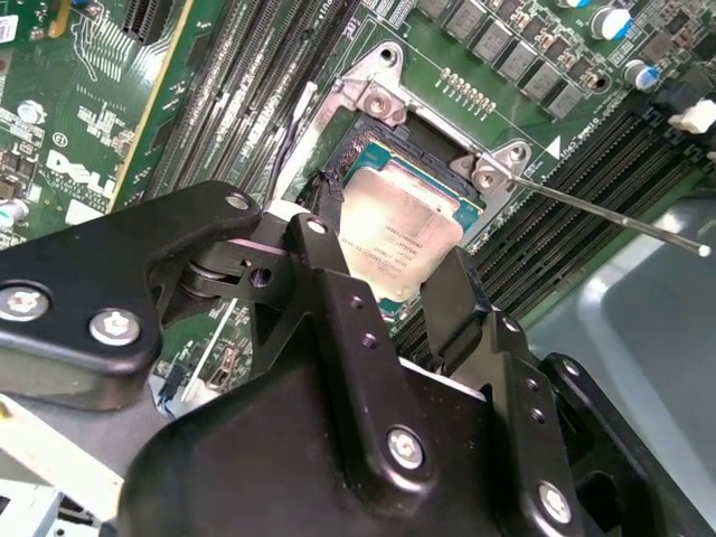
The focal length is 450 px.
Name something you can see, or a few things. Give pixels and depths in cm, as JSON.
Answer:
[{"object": "cpu", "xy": [397, 229], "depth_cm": 15.2}]

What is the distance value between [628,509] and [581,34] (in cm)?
12.9

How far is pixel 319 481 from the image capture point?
0.06 meters

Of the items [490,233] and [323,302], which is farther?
[490,233]

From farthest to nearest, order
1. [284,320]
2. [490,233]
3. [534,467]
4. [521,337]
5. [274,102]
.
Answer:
[490,233] → [274,102] → [521,337] → [284,320] → [534,467]

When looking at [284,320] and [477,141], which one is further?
[477,141]

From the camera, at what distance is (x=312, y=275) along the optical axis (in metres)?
0.10

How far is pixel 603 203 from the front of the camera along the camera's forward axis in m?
0.16

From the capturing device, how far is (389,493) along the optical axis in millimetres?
59

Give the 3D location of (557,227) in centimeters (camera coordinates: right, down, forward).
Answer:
(7.6, -1.4, 16.8)

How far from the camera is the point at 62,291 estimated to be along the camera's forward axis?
6.5 centimetres

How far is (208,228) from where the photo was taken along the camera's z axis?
9.5 centimetres

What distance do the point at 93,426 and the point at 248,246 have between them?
53 mm

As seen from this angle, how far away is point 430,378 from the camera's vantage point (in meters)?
0.09

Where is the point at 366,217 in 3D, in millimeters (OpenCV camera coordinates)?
(3, -16, 149)

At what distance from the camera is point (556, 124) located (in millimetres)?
150

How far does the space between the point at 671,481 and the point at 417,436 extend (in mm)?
67

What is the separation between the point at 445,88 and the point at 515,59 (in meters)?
0.02
